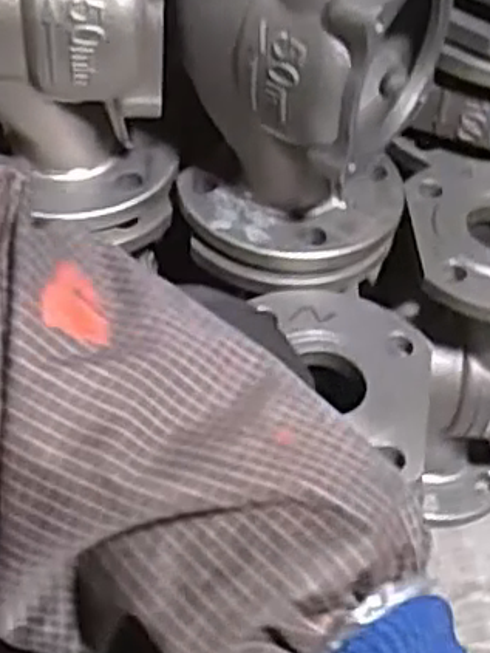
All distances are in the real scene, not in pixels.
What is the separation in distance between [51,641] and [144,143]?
1.647ft

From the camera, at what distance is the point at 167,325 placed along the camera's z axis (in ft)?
0.84

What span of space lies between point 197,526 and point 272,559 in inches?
0.85

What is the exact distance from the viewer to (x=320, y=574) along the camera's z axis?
20.9 cm

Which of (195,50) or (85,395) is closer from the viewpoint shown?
(85,395)

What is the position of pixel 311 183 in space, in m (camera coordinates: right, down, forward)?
(0.044, -0.096, 0.640)

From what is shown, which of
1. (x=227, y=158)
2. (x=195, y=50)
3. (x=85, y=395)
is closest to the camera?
(x=85, y=395)

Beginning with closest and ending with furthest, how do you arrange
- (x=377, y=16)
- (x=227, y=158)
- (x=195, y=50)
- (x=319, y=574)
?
(x=319, y=574) < (x=377, y=16) < (x=195, y=50) < (x=227, y=158)

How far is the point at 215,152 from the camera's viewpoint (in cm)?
71.3

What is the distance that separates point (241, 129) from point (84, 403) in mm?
409

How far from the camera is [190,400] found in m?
0.24

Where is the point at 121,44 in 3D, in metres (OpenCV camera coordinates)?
(-0.073, -0.167, 0.562)

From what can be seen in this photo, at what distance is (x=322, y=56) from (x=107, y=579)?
37.4 centimetres

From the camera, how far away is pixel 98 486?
0.22 m

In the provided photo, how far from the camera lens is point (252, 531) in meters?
0.22

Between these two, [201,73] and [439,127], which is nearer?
[201,73]

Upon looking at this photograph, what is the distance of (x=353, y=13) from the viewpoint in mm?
506

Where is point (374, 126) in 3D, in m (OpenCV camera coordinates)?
(0.085, -0.132, 0.628)

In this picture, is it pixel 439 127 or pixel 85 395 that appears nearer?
pixel 85 395

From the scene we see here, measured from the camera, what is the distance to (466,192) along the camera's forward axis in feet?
2.33

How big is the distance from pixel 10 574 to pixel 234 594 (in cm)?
5.8

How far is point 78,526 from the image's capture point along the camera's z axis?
0.22 meters

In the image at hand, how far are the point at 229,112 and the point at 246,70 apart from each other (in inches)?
1.76
